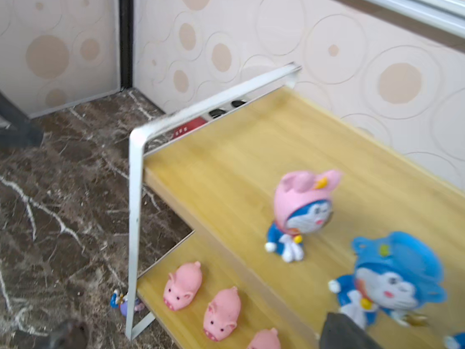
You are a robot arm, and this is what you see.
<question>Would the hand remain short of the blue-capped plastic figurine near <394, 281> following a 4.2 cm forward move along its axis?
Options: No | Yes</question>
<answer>No</answer>
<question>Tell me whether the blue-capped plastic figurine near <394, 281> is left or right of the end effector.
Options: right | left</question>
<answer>right</answer>
